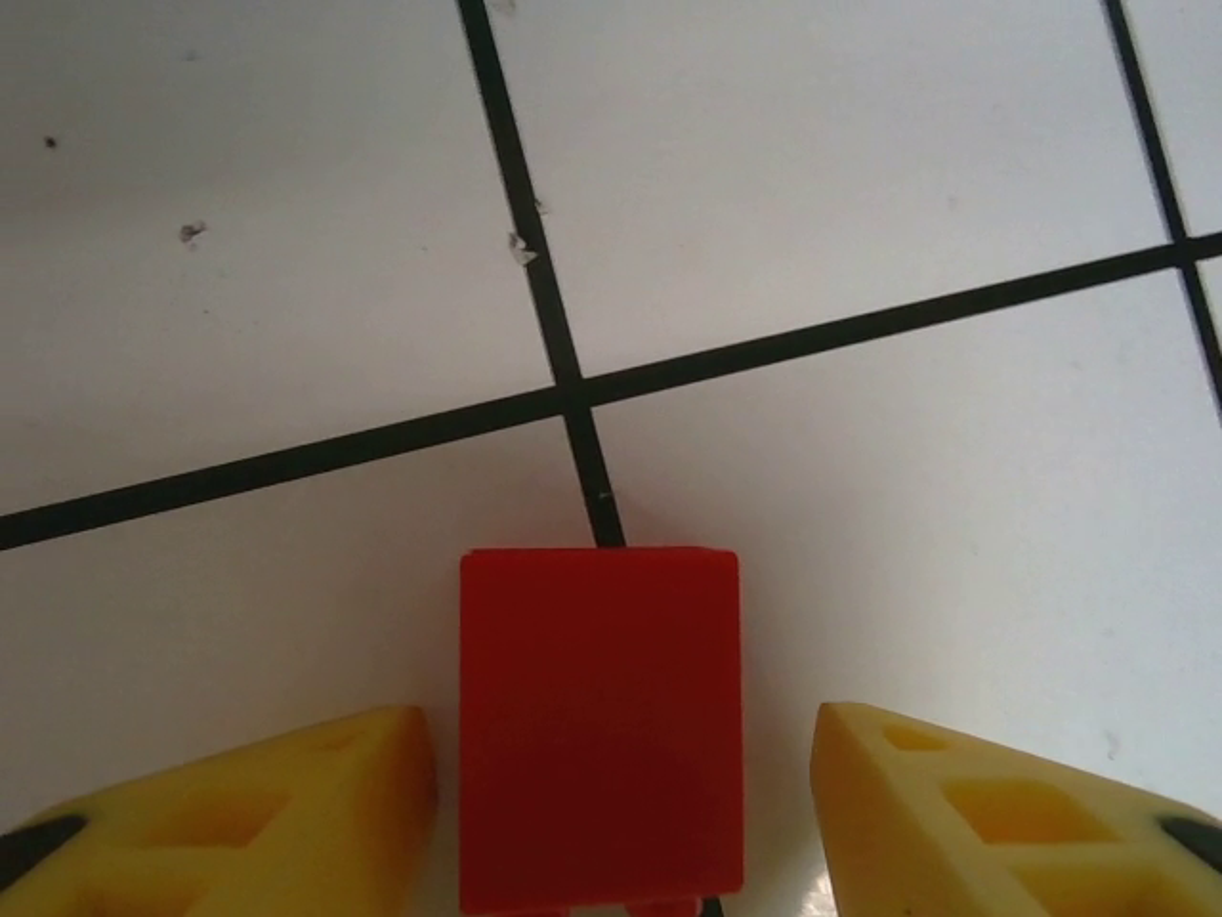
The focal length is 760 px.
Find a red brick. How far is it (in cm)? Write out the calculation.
Pixel: (598, 717)
Edge pixels: (461, 731), (741, 731)
Apparent size = 741 - 461 = 280 px
True size ≈ 2.9 cm
Depth = focal length * true size / apparent size = 760 * 2.9 / 280 = 7.9 cm
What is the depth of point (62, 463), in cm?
9.0
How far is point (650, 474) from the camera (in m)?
0.10
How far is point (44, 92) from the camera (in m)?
0.09
